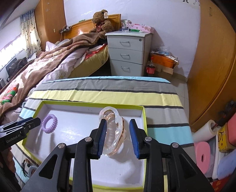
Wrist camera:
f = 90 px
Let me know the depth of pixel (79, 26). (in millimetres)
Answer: 1194 millimetres
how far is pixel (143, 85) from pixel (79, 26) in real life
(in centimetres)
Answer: 180.9 centimetres
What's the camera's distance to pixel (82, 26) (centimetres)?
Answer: 117.5 centimetres
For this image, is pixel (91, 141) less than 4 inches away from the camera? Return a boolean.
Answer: true
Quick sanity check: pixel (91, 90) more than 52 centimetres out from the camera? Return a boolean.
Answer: false
